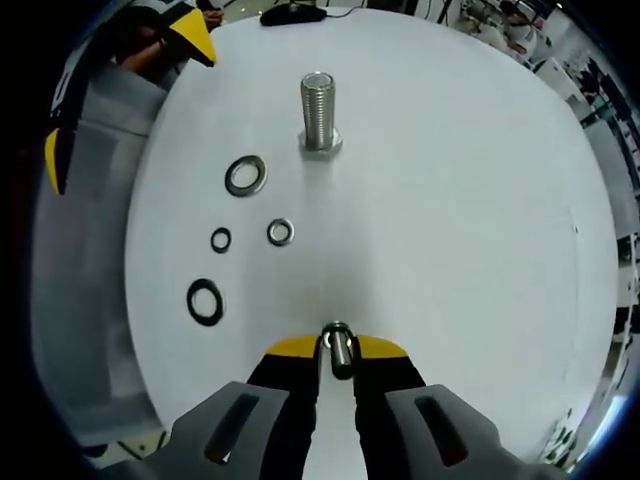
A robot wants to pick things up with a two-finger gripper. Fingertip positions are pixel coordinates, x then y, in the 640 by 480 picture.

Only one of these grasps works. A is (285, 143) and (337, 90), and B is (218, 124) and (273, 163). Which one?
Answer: A

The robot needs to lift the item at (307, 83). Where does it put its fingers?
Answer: [[283, 105], [361, 128]]

